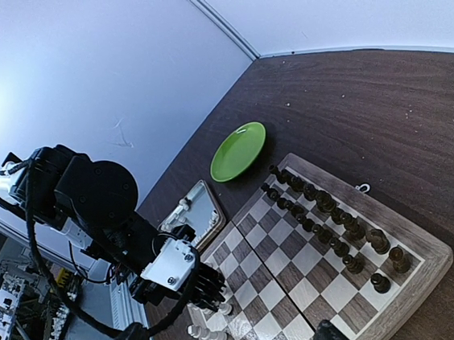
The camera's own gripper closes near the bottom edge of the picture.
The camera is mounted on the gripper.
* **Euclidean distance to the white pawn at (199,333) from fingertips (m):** 0.23
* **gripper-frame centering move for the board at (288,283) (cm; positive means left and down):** (-7, 13)
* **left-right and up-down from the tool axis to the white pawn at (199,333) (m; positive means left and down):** (0.03, 0.18)
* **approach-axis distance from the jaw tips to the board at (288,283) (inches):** 7
